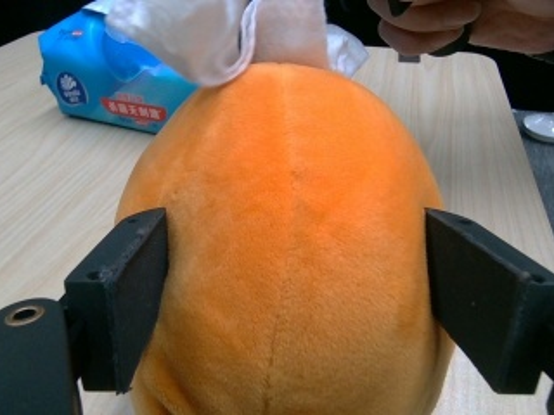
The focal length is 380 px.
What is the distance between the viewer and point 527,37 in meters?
0.20

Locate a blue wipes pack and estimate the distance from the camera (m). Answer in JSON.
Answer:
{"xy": [109, 82], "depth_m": 0.274}

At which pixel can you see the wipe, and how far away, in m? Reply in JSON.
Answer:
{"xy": [222, 30], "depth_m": 0.101}

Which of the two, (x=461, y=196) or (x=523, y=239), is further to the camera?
(x=461, y=196)

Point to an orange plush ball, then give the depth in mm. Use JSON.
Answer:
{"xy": [286, 242], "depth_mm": 74}

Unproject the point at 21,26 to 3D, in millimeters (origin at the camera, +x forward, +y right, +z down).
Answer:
(1177, -832, -590)

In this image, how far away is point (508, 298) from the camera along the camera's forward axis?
0.07 meters

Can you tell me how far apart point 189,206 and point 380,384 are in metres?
0.05

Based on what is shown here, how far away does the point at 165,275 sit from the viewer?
8.4 centimetres

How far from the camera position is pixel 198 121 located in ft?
0.31

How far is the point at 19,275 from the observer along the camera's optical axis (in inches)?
7.80

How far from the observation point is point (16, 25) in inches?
46.17

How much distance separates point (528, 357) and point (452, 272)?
0.062ft

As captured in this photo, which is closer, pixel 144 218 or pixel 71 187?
pixel 144 218

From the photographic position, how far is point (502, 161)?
26.5 centimetres

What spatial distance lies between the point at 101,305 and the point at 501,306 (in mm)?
68

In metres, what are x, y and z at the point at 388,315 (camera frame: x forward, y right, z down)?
(0.073, 0.021, 0.021)

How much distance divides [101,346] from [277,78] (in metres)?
0.07

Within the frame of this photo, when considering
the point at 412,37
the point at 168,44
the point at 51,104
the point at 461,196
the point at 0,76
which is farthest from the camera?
the point at 0,76

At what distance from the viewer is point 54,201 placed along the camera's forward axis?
242mm
